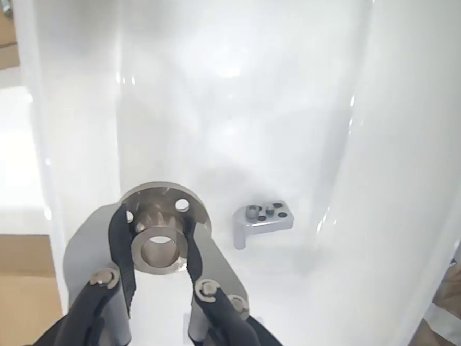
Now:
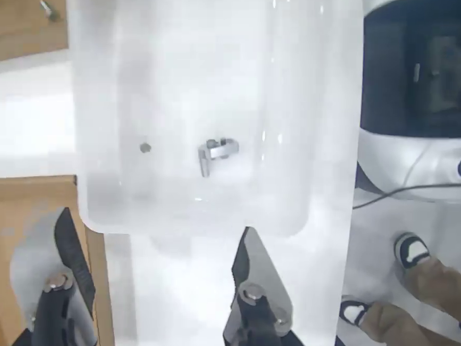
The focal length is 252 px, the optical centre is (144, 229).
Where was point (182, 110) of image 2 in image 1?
[214, 163]
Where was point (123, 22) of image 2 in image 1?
[128, 23]
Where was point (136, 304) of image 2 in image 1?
out of view
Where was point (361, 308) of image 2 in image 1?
hidden
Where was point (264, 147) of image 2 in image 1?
[326, 217]
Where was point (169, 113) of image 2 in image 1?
[194, 166]
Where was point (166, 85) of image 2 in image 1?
[193, 126]
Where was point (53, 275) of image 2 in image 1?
moved
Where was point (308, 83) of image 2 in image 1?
[404, 133]
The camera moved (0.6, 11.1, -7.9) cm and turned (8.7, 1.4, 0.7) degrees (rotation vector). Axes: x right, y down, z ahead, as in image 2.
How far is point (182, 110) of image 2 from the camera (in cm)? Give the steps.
Same point in image 1: (214, 163)
Lens distortion: small
Without the rotation = (214, 163) rotated by (-8.7, -1.4, -0.7) degrees = (205, 202)
Shift in y = 202 − 110 = 92 px
Pixels from centre = 202 − 229 = -27 px
Depth = (focal length × move down − pixels from centre × move ahead) ÷ shift = (252 × 11.1 − (-27) × (-7.9)) ÷ 92 = (2797.2 − 213.3) ÷ 92 = 2583.9 ÷ 92 = 28.1 cm
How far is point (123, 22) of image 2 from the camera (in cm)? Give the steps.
Same point in image 1: (128, 23)
Lens distortion: too large to triangulate
Depth by eye ≈ 25.9 cm
